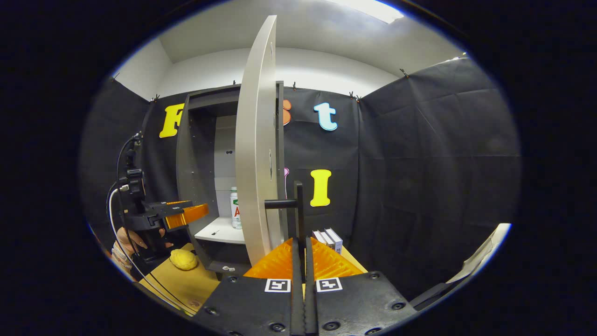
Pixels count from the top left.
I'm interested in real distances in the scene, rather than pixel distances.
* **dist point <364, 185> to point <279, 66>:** 152cm
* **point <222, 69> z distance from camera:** 105cm
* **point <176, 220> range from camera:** 25cm
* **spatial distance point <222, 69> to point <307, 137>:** 126cm
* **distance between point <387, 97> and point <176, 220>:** 141cm
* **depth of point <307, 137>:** 110cm
